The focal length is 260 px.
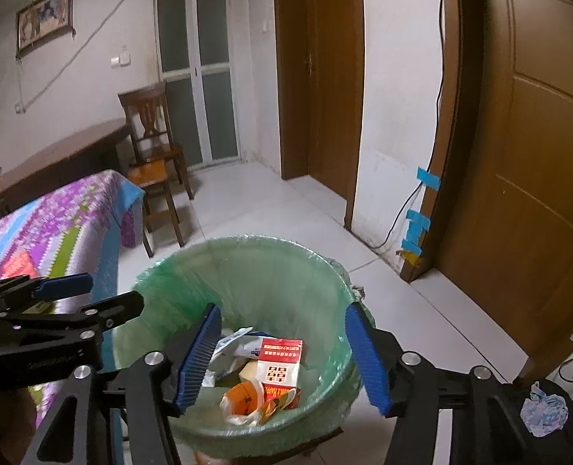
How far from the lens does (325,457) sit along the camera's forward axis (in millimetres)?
566

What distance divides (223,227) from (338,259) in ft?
2.428

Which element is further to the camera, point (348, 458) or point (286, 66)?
point (286, 66)

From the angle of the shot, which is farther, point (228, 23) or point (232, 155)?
point (232, 155)

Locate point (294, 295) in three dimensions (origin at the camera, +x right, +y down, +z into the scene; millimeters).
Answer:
(10, 81, 327)

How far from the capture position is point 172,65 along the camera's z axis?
1.731 metres

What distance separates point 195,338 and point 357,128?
1295 mm

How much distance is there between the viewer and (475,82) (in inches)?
26.39

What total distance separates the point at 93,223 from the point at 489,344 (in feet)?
4.700

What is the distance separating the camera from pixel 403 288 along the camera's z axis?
1.144m

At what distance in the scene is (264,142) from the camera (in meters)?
2.268

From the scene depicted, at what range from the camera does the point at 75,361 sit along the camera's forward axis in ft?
0.258

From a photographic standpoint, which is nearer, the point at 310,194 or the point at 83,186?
the point at 83,186

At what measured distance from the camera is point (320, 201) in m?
1.819

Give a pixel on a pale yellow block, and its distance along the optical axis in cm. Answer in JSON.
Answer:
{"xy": [250, 370], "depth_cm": 30.4}

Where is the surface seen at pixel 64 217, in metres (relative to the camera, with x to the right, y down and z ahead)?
(-0.443, -0.035, 0.378)

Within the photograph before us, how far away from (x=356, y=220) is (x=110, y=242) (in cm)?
125.1

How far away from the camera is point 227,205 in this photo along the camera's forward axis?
1821 mm
